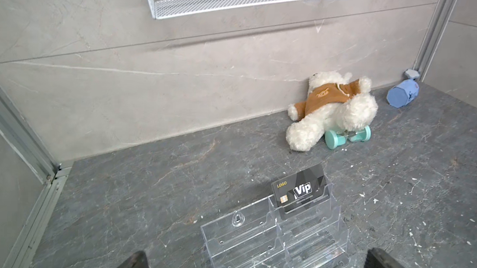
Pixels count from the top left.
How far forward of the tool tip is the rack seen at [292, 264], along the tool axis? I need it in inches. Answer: 6.5 inches.
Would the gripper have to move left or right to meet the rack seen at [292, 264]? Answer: Right.
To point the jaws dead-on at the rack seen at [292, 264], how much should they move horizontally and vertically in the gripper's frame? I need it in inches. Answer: 2.2 inches right, then 9.0 inches down.
